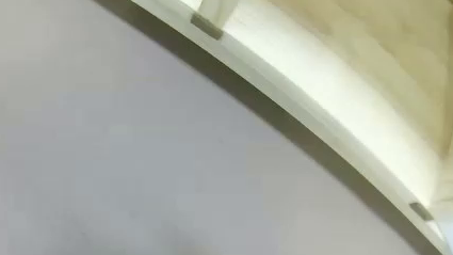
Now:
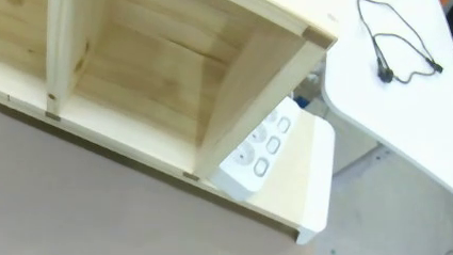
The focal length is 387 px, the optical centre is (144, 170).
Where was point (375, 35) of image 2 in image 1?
out of view
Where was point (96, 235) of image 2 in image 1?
out of view
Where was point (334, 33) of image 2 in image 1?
out of view
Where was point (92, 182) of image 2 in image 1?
[242, 169]
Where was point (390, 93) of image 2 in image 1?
out of view
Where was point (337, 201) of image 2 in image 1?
hidden
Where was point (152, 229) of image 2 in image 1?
out of view
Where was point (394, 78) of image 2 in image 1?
out of view
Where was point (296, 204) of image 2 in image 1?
out of view
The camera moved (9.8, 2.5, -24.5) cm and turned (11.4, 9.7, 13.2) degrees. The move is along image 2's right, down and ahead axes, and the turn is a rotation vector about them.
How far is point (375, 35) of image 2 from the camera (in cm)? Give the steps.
Same point in image 1: out of view, so can't triangulate
Estimated depth ≈ 87.9 cm
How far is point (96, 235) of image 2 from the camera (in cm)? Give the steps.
Same point in image 1: out of view, so can't triangulate
Estimated depth ≈ 49.2 cm
